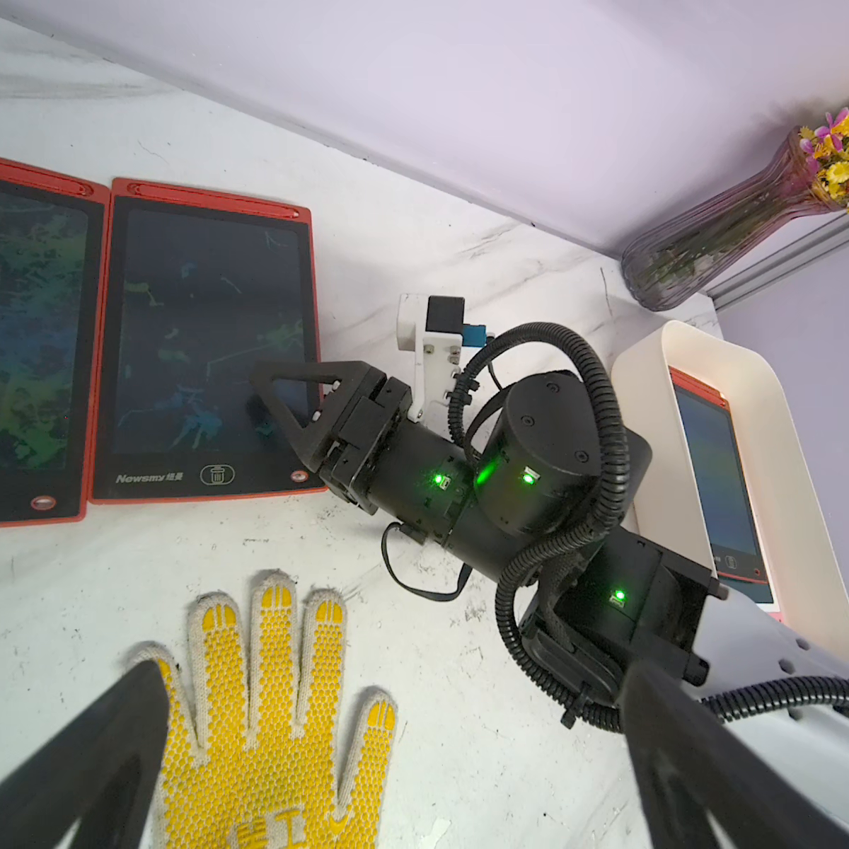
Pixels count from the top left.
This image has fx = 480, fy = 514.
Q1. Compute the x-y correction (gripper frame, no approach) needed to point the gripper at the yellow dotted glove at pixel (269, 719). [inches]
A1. left: 3.2, down: 7.5

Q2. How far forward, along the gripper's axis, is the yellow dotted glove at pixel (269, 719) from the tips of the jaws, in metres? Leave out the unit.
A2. 0.116

